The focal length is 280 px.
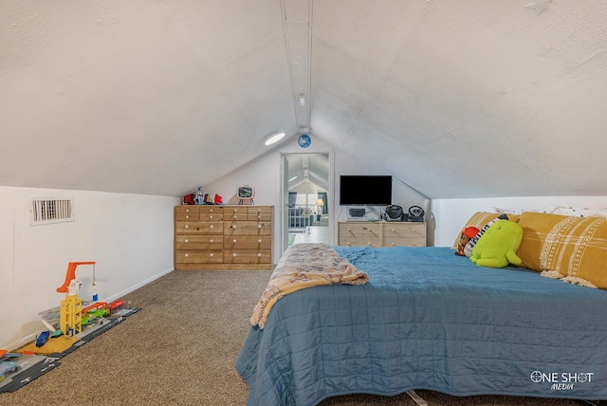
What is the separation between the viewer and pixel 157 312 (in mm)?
2666

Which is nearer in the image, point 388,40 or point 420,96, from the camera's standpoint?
point 388,40

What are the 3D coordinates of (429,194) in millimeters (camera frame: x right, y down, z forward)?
(1975, -127, 4352)

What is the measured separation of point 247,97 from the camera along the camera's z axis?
2615mm

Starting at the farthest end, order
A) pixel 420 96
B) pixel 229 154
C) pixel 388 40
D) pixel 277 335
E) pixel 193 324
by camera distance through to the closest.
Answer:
pixel 229 154 → pixel 193 324 → pixel 420 96 → pixel 388 40 → pixel 277 335

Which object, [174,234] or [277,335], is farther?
[174,234]

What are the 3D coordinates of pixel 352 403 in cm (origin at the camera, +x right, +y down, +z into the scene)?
(26, 106, 146)

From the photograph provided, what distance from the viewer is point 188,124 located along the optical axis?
2529mm

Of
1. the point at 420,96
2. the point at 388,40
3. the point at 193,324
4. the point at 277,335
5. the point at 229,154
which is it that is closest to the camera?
the point at 277,335

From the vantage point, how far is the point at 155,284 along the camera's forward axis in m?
3.59

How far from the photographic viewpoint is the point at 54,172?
2.11 metres

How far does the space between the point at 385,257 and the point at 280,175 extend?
292 centimetres

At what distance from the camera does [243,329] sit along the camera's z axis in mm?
2299

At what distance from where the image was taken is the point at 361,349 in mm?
1370

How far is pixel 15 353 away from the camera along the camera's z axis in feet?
6.18

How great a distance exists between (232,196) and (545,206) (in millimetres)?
4131

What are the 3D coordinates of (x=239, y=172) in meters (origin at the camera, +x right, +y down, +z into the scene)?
(-1.12, -0.54, 4.84)

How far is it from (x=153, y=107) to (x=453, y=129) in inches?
89.8

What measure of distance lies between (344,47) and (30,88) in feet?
5.81

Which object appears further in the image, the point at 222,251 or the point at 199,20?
the point at 222,251

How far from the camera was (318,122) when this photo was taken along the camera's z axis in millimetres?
3967

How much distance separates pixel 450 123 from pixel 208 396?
2.42 metres

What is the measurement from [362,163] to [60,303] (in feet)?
13.6
